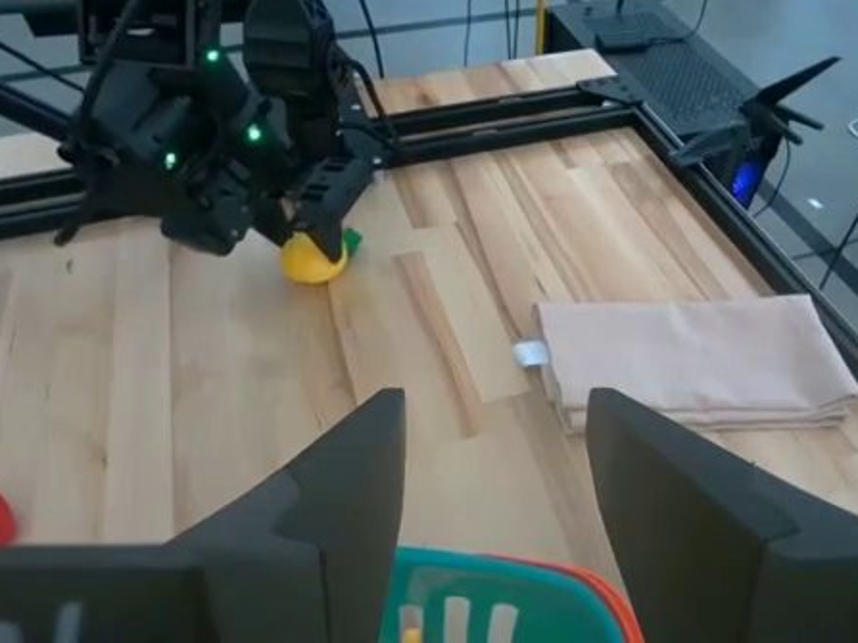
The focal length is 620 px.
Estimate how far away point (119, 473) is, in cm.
44.0
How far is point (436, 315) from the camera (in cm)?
54.1
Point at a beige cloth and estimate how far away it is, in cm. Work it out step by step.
Position in the image: (730, 363)
Edge pixels: (543, 369), (841, 360)
Size in the image = √((841 - 543)² + (369 - 360)²) = 298 px
Physical size ≈ 23.1 cm
Depth = focal length · physical size / size in the image = 620 · 23.1 / 298 = 48.1 cm
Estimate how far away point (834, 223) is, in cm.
190.1
